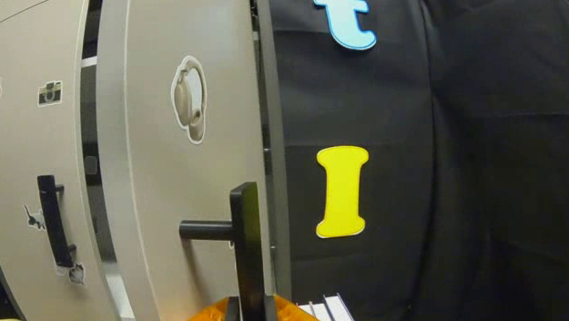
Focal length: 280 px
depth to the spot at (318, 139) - 25.7 inches.
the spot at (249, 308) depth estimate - 4.1 inches.
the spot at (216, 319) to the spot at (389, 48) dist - 30.7 inches.
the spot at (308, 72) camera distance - 25.0 inches.
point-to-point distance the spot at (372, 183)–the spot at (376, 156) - 3.1 inches.
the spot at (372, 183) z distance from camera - 26.9 inches.
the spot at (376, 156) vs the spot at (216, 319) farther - The spot at (376, 156).
